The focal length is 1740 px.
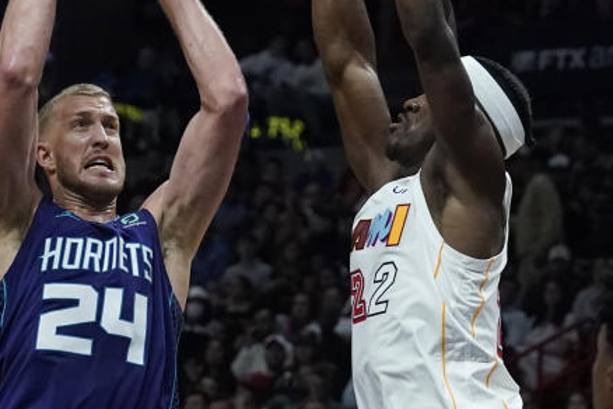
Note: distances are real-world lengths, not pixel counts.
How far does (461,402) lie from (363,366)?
333mm

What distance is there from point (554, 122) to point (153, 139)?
12.1 feet

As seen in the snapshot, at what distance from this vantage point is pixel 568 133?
14692 mm

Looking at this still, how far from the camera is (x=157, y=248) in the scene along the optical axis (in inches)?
180

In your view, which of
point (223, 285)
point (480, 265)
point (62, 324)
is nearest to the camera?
point (62, 324)

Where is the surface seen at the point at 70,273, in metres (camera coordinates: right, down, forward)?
(-0.59, 0.18, 4.37)

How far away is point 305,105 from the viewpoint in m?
16.5

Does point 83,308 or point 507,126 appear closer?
point 83,308

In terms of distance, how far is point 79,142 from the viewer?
465 cm

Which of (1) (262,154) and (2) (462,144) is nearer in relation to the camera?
(2) (462,144)

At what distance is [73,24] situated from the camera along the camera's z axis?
1961 centimetres

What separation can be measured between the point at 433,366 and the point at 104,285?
1.12 meters

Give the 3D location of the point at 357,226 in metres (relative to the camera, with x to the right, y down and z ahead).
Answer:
(0.16, 0.07, 5.38)

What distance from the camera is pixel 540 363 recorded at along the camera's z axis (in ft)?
38.6

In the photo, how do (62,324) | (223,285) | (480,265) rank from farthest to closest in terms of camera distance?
(223,285) > (480,265) > (62,324)

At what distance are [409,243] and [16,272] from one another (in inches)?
50.7

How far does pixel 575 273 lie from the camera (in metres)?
12.9

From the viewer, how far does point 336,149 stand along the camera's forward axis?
1619 centimetres

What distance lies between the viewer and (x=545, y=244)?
43.9 ft

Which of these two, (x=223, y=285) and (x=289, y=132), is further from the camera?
(x=289, y=132)

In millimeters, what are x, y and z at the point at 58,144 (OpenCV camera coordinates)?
(-671, -161, 4678)

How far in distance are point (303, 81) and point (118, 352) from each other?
40.4 ft

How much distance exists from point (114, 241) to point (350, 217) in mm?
10086
